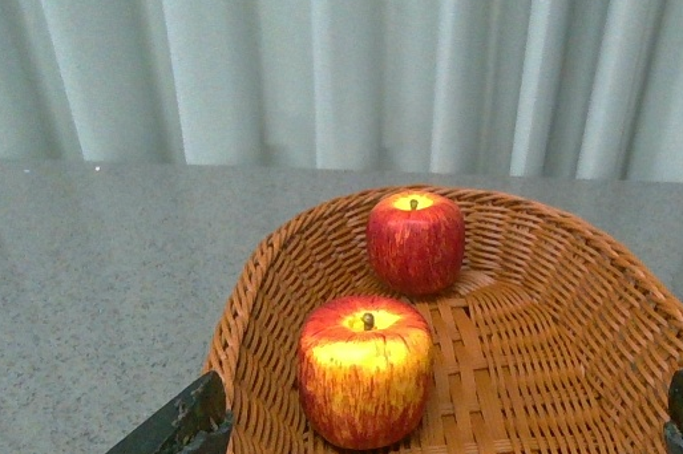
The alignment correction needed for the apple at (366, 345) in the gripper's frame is 2.0 cm to the left and 8.0 cm down.
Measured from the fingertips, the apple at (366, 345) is 14.0 cm away.
